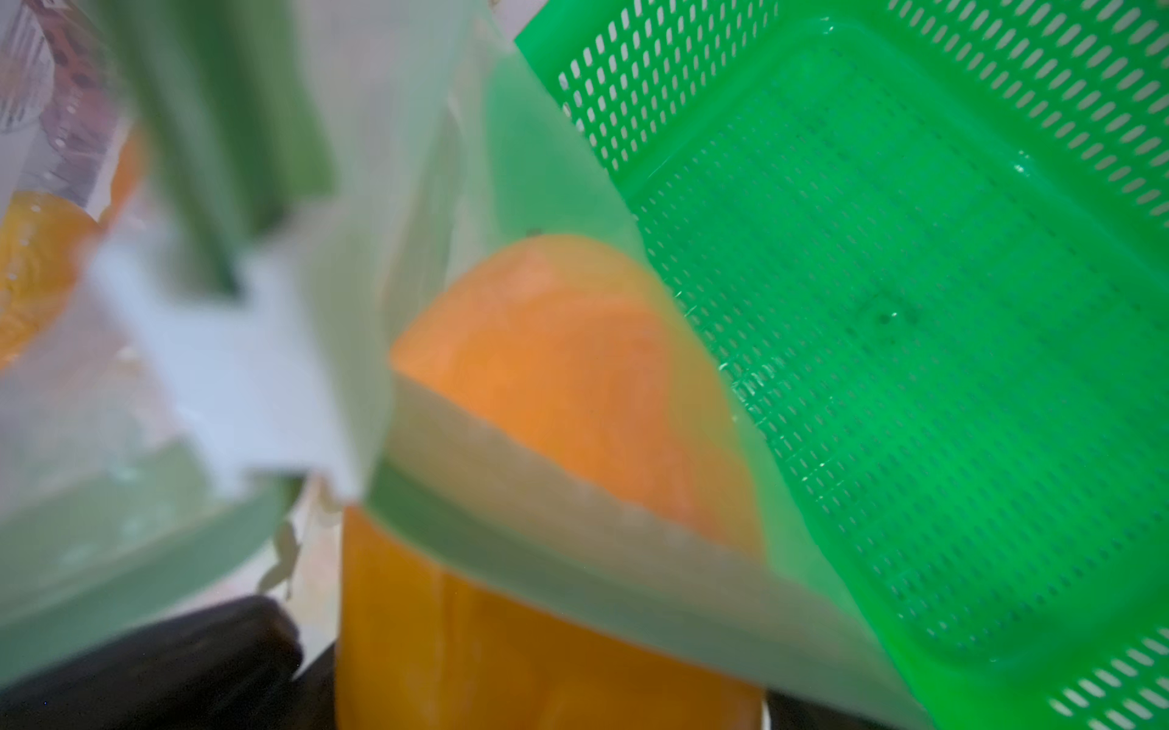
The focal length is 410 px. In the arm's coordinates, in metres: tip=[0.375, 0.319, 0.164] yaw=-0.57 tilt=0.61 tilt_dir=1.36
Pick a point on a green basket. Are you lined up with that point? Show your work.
Green basket: at (891, 173)
Going straight down, the gripper lands at: (636, 505)
Offset right in the picture ≈ 0.135 m
Offset up in the picture ≈ 0.166 m
Picture right, in the arm's axes = (cos(yaw), sin(yaw)) = (cos(-0.57), sin(-0.57)) = (0.842, -0.540)
Picture up, in the arm's axes = (-sin(yaw), cos(yaw)) = (0.540, 0.842)
Move = offset right × picture right + offset up × picture up = 0.135 × (0.842, -0.540) + 0.166 × (0.540, 0.842) = (0.203, 0.067) m
Goal = tip + move = (0.375, 0.319) + (0.203, 0.067) = (0.578, 0.386) m
Length of the move = √(0.203² + 0.067²) = 0.214 m
Lined up (within 0.02 m)? 0.214 ≥ 0.02, so no
